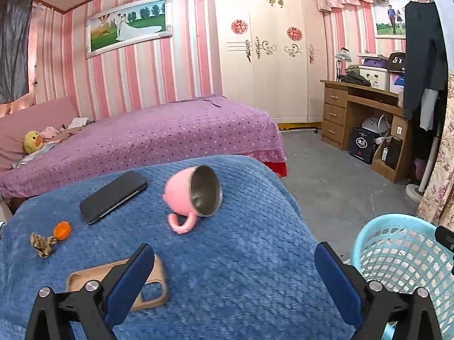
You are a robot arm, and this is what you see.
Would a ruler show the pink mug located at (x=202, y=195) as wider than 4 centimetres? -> yes
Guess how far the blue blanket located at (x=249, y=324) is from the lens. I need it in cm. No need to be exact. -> 15 centimetres
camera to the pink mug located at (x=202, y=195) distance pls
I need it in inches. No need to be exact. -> 13 inches
